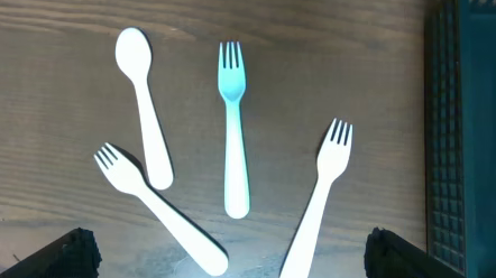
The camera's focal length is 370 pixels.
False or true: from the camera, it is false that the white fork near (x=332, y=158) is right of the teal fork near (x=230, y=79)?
False.
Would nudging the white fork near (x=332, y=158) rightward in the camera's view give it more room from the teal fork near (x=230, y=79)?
Yes.
